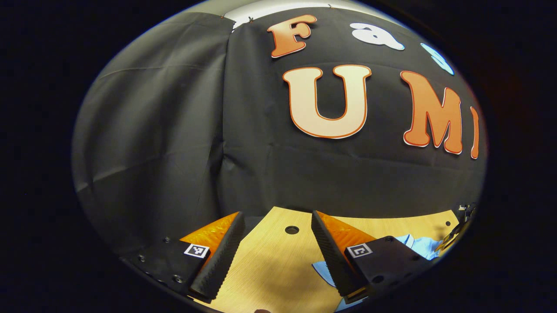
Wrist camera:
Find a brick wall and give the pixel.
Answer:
no brick wall in this image
Where in the image do you see the black cloth wall, and how far from the camera (in cm)?
Answer:
[174, 130], 39.7 cm
what depth is the point at [369, 213] at
Answer in cm.
Answer:
approx. 47.6 cm
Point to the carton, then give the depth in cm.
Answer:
not in this picture
